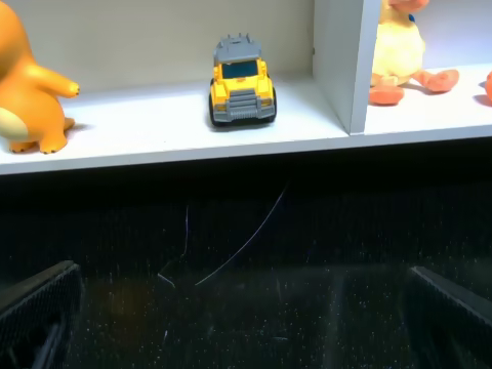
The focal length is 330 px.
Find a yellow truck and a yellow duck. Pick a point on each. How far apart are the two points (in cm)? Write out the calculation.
Yellow truck: pixel (243, 93), depth ~ 29.5 cm
Yellow duck: pixel (400, 42), depth ~ 33.2 cm
Offset in the image plane ~ 17.3 cm
Depth offset = 33.2 - 29.5 = 3.7 cm
Distance = sqrt(offset in the image plane**2 + depth offset**2) = sqrt(17.3**2 + 3.7**2) = 17.7 cm
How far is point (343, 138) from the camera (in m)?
0.29
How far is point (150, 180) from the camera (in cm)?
44.6
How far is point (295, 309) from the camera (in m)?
0.26
